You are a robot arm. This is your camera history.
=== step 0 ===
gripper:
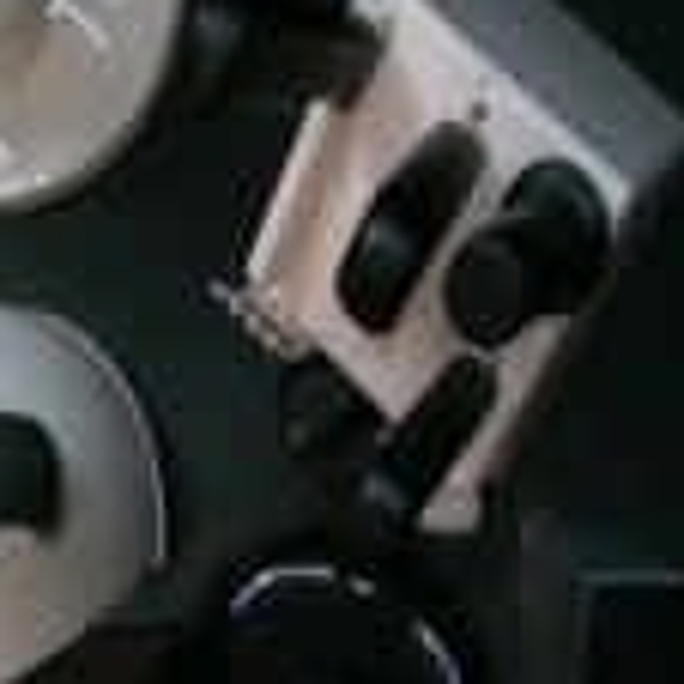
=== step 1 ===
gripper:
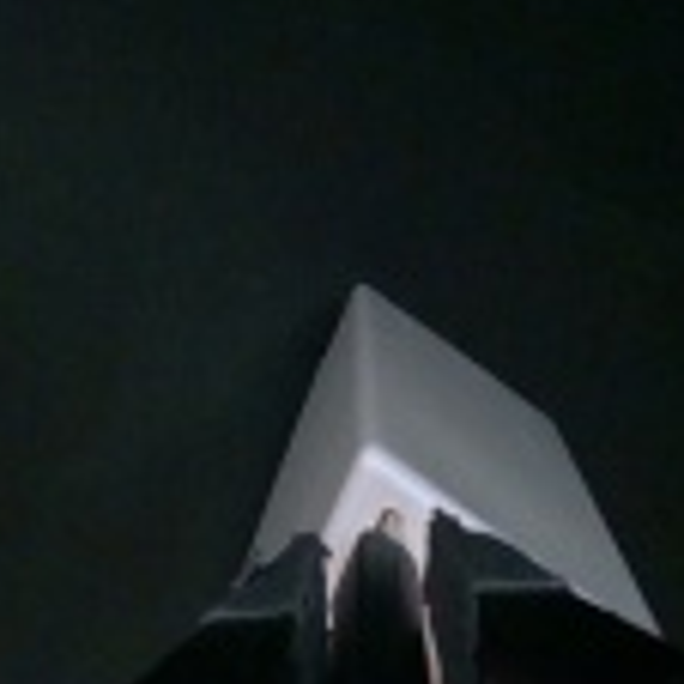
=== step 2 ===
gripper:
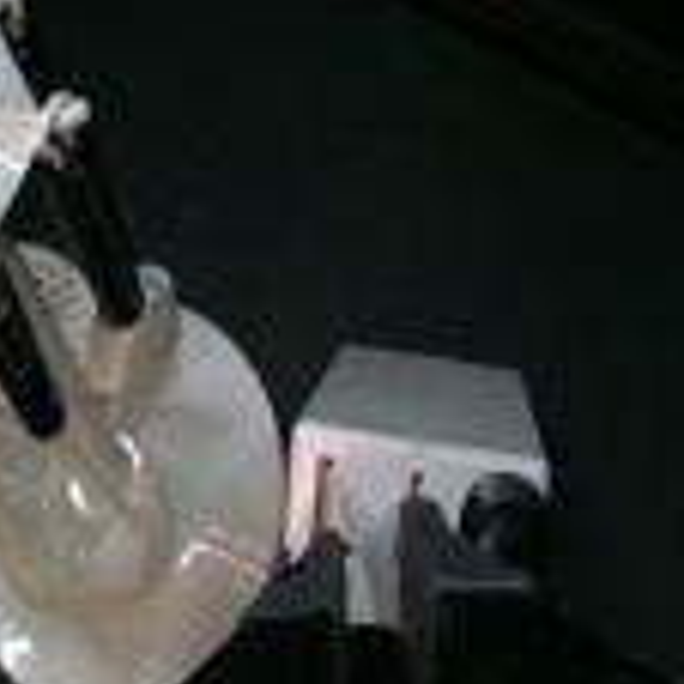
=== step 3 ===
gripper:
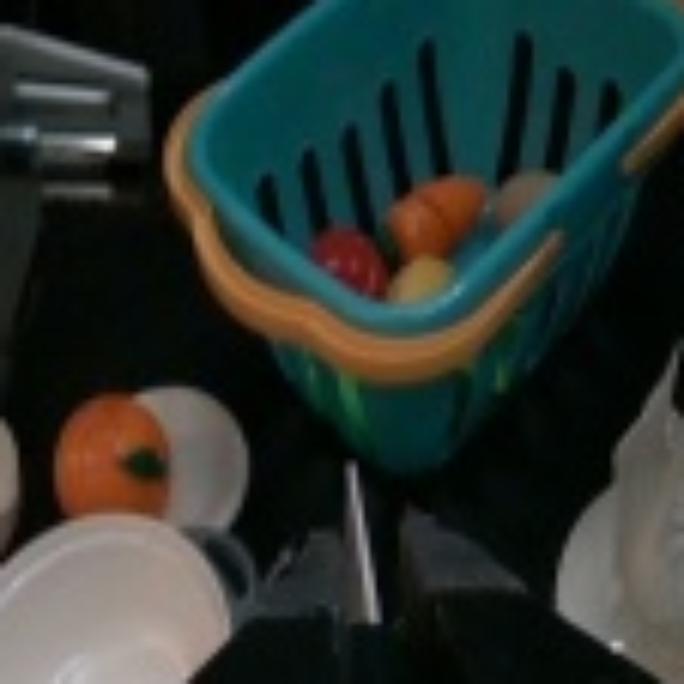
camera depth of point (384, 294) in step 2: 421 mm.
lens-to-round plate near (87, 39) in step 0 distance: 352 mm.
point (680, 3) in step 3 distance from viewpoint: 512 mm.
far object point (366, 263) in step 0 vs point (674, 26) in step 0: Point (674, 26) in step 0.
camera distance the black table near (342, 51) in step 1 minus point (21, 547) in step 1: 61 mm.
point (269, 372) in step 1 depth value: 311 mm.
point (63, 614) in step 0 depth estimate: 282 mm.
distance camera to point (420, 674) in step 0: 301 mm.
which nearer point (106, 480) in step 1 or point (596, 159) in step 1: Point (106, 480) in step 1.
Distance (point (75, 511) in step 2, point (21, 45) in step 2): 119 mm.
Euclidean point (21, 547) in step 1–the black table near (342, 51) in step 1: 167 mm.
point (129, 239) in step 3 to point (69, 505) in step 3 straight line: 230 mm.
